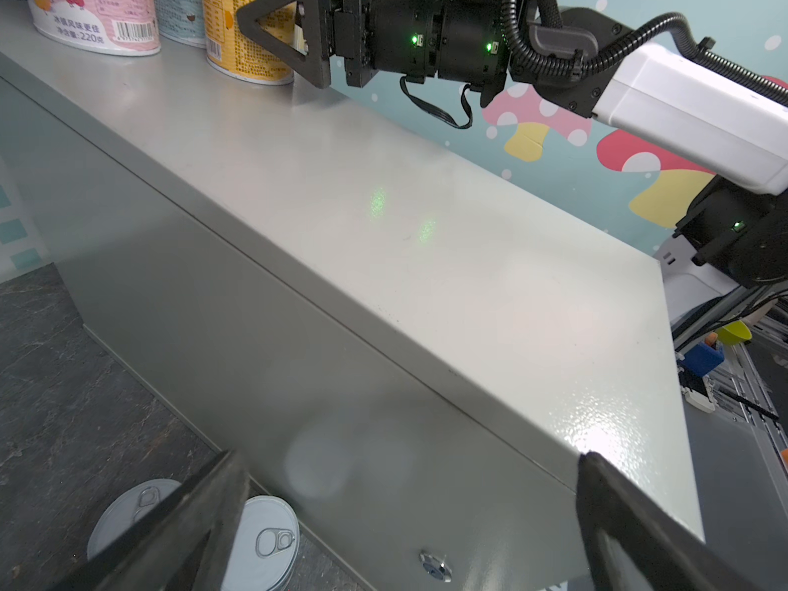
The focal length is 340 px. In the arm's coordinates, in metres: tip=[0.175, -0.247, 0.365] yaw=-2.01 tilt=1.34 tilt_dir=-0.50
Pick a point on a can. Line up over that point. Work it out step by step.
Can: pixel (104, 23)
Spot straight below the gripper: (397, 486)
Error right in the picture ≈ -0.225 m
Error up in the picture ≈ 0.255 m
Picture right, in the arm's axes = (cos(yaw), sin(yaw)) = (cos(-2.01), sin(-2.01)) = (-0.425, -0.905)
Picture up, in the arm's axes = (-sin(yaw), cos(yaw)) = (0.905, -0.425)
Move = error right × picture right + error up × picture up = -0.225 × (-0.425, -0.905) + 0.255 × (0.905, -0.425) = (0.326, 0.095) m
New position = tip + move = (0.175, -0.247) + (0.326, 0.095) = (0.501, -0.152) m
Distance to move = √(0.326² + 0.095²) = 0.340 m
Lined up already (within 0.02 m)? 0.340 ≥ 0.02, so no
